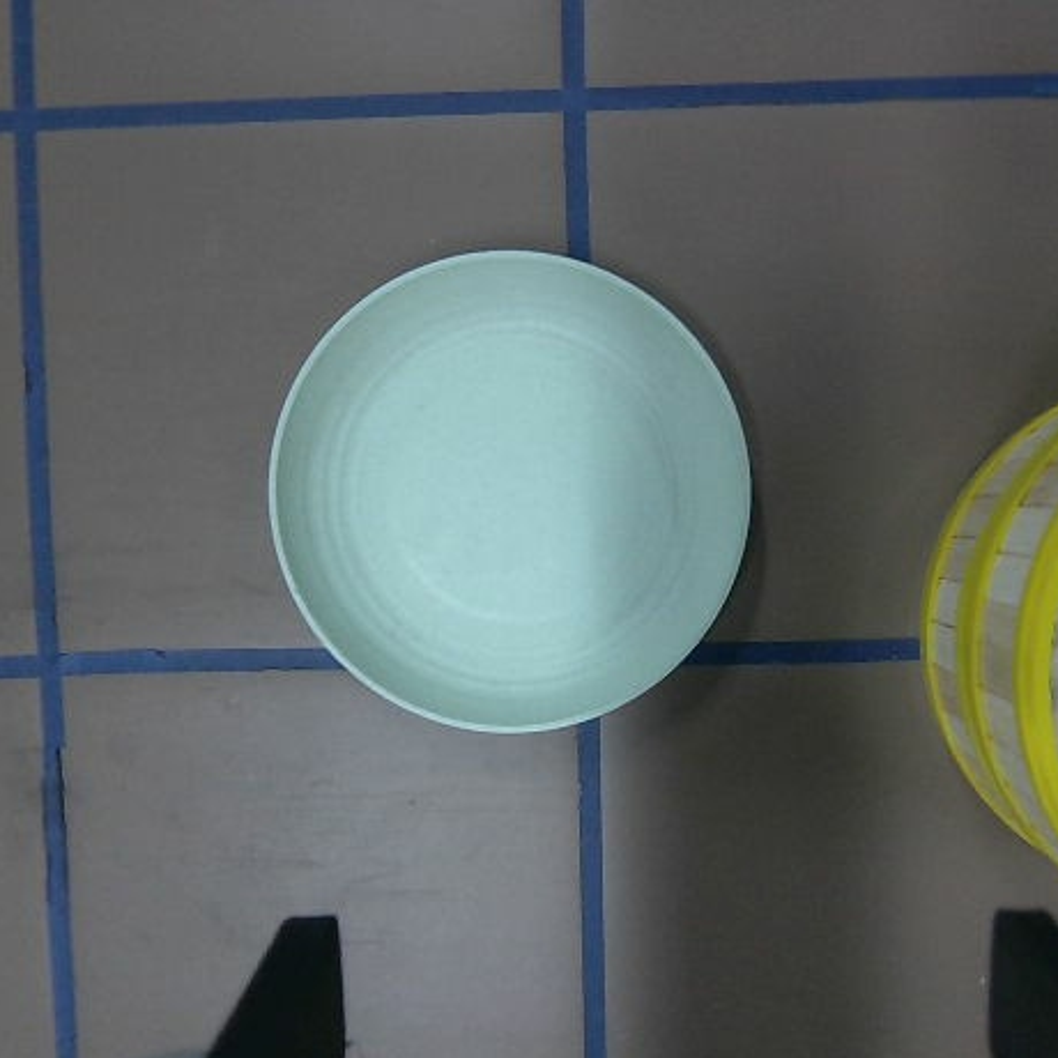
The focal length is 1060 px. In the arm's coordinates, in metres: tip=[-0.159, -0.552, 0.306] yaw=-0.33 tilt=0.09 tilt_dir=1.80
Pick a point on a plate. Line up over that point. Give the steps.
Plate: pixel (511, 458)
Spot straight below the gripper: (638, 668)
Gap right in the image ~ -0.054 m
Gap up in the image ~ 0.090 m
Image right, in the arm's axes = (cos(yaw), sin(yaw)) = (cos(-0.33), sin(-0.33)) = (0.946, -0.324)
Image up, in the arm's axes = (-sin(yaw), cos(yaw)) = (0.324, 0.946)
Move = gap right * image right + gap up * image up = -0.054 * (0.946, -0.324) + 0.090 * (0.324, 0.946) = (-0.022, 0.103) m
Target = tip + move = (-0.159, -0.552) + (-0.022, 0.103) = (-0.181, -0.449) m
Distance to move = sqrt((-0.022)**2 + 0.103**2) = 0.105 m
Already lined up (within 0.02 m)? 0.105 >= 0.02, so no
